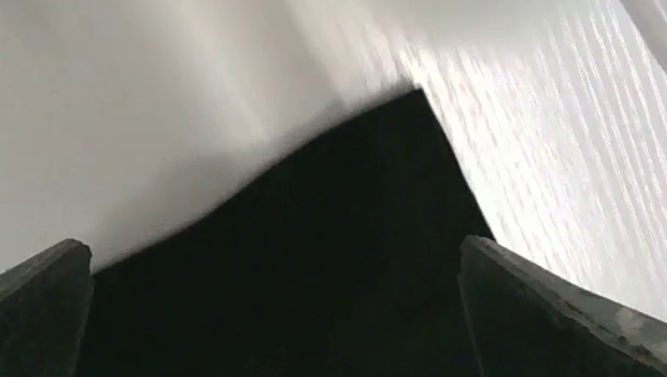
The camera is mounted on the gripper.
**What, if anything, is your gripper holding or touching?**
Possibly the dark fabric-like item; contact is unclear

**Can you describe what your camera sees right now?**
I see a dark, nearly black piece of what looks like fabric with a pointed corner, lying on a pale, shiny surface with fine lines on the right, with my two dark gripper fingers at the lower edges.

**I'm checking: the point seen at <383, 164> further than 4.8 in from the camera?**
yes

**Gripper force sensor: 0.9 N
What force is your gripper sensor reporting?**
My gripper force sensor reads 0.9 N.

